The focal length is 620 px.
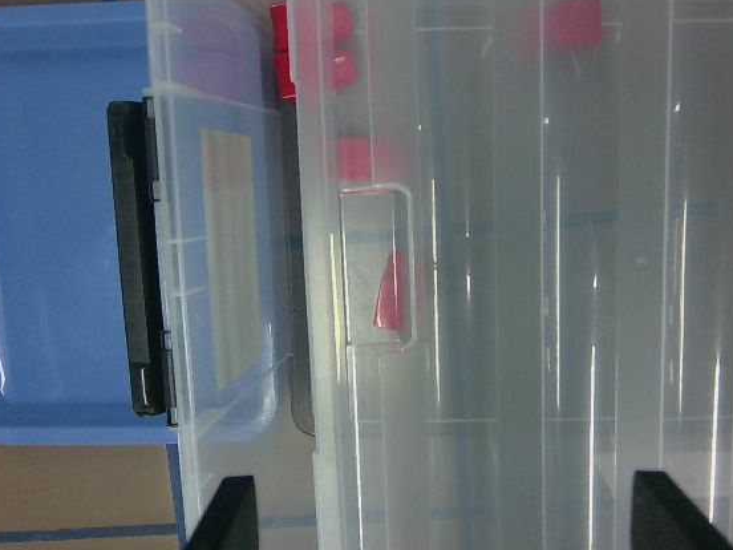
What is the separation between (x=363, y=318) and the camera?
1.611 ft

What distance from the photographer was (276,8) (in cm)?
42.7

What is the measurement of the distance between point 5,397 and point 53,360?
0.053 metres

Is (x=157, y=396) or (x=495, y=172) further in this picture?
(x=495, y=172)

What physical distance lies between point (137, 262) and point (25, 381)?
0.845 ft

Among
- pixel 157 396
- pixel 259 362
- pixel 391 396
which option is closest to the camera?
pixel 157 396

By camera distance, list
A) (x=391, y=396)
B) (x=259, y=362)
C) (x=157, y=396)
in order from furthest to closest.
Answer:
(x=391, y=396) → (x=259, y=362) → (x=157, y=396)

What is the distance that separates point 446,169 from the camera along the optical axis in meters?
0.468

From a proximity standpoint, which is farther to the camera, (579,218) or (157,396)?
(579,218)

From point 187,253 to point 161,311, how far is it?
0.159ft

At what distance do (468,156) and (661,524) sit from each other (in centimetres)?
36.8

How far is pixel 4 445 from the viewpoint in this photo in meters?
0.534

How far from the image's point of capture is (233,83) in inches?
15.01

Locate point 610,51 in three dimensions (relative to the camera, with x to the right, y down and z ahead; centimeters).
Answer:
(17.9, -16.5, 44.4)

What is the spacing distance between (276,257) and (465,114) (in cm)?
17.8

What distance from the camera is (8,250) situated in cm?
50.8

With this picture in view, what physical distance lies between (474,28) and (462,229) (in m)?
0.149

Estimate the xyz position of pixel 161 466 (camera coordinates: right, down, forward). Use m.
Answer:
(-0.172, 0.161, 0.528)

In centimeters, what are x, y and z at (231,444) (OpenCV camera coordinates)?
(-8.4, 10.5, 38.9)

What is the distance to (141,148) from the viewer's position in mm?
337

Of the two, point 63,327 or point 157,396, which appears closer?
point 157,396

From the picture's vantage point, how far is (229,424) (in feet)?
1.259

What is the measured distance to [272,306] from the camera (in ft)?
1.492
